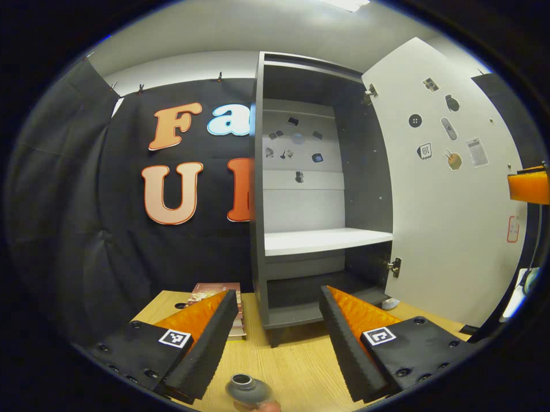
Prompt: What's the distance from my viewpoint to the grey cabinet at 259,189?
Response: 0.341 metres.

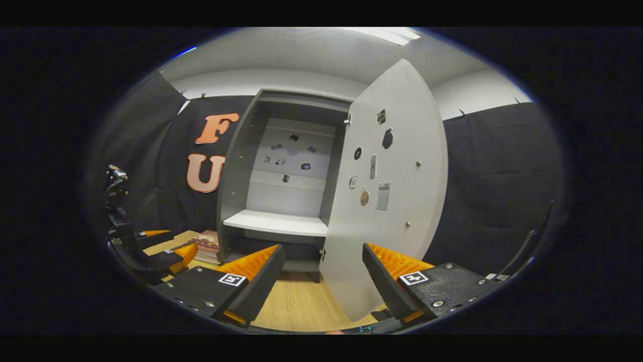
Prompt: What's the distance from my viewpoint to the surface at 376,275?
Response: 0.099 metres.

